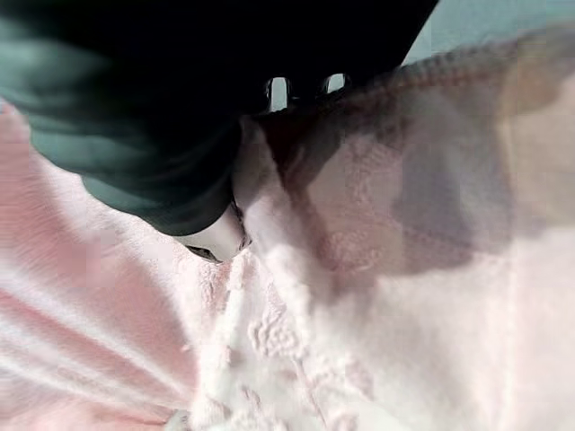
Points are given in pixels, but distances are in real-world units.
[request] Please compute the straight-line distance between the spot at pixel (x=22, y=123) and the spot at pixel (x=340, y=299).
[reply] Roughly 14.7 centimetres.
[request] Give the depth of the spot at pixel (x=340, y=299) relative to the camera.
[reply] Roughly 13.0 centimetres.
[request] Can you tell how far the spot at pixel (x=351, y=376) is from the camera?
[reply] Roughly 13.2 centimetres.
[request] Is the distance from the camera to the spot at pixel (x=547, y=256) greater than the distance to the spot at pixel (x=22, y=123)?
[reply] Yes.
